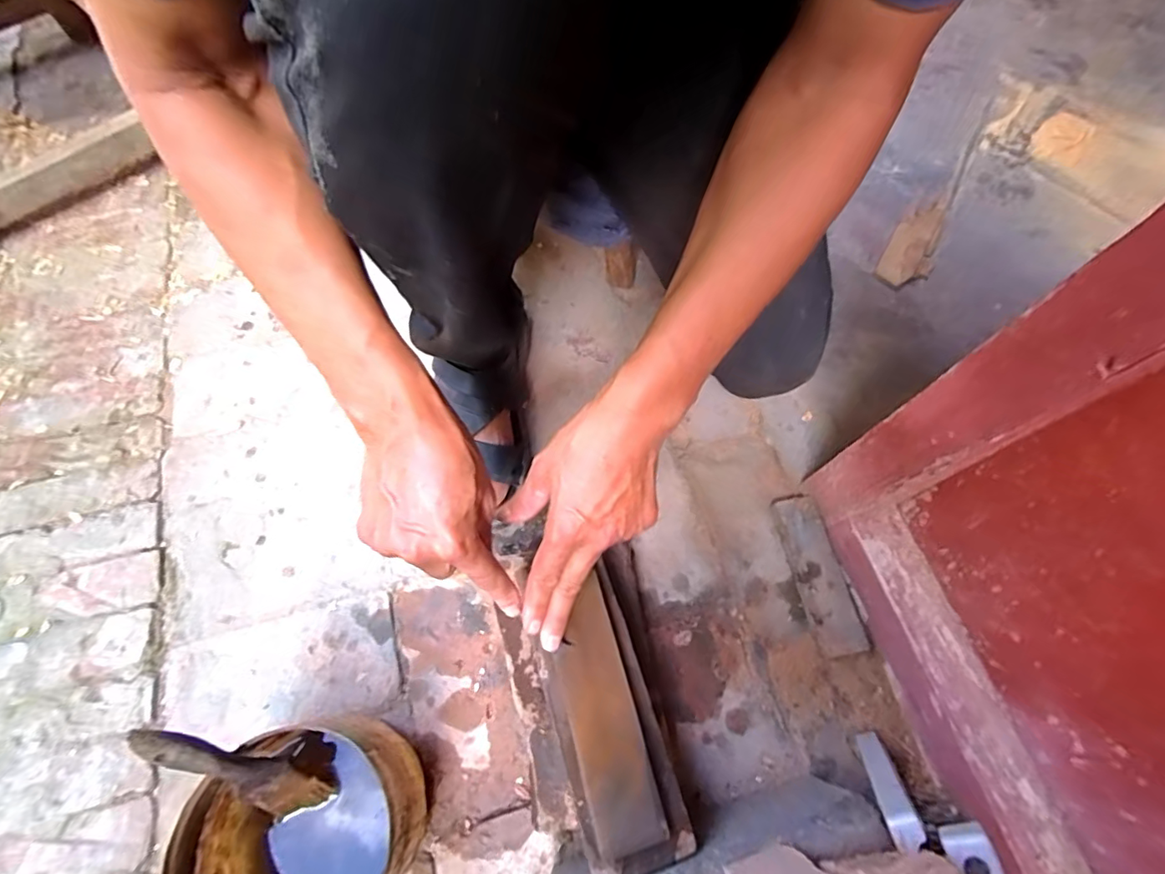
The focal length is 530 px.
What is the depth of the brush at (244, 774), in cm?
39.3
